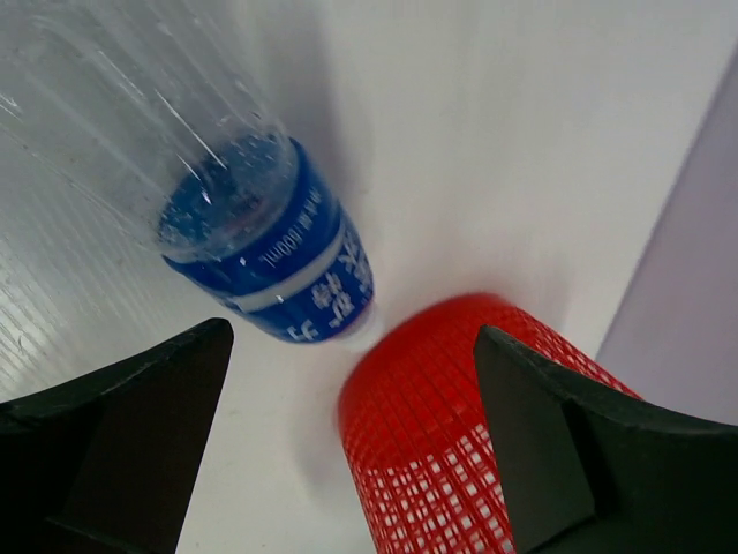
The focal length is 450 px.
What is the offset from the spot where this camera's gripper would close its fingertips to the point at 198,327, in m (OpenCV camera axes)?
(-0.045, -0.003, -0.015)

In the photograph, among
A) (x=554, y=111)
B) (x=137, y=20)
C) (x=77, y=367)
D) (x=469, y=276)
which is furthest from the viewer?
(x=469, y=276)

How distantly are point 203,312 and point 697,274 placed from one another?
40.4cm

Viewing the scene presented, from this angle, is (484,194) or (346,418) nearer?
(484,194)

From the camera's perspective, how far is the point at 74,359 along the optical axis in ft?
0.683

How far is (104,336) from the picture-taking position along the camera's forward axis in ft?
0.682

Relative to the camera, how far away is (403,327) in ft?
1.014

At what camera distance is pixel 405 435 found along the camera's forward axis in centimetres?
27.5

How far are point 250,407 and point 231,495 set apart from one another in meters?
0.100

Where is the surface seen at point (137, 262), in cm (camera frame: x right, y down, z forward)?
(-10.0, -0.8, 19.4)

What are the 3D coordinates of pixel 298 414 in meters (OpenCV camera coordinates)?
(-0.050, 0.093, 0.316)

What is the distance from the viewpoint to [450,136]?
0.231 meters

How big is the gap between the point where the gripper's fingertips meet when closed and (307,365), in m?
0.147

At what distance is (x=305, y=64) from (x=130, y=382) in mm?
138

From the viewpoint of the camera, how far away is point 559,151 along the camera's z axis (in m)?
0.277

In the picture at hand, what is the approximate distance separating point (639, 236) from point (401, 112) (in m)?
0.288

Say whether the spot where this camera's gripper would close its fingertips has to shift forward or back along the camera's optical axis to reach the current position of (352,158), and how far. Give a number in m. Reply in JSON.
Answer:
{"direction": "forward", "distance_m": 0.063}

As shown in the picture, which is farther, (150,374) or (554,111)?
(554,111)

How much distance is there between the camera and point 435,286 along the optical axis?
0.301 m

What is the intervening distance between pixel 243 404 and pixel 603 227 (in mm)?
298

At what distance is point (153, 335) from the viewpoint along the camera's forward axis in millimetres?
220

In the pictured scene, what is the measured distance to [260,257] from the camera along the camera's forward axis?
0.152 metres

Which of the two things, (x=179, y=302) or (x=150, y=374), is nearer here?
(x=150, y=374)

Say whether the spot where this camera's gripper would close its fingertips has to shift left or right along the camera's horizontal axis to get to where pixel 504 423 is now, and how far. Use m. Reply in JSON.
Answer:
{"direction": "right", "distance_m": 0.041}

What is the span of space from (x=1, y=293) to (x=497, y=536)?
24.5cm

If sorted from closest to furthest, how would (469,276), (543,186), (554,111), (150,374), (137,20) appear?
(150,374), (137,20), (554,111), (543,186), (469,276)

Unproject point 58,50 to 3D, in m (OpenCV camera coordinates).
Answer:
(-0.097, -0.072, 0.140)
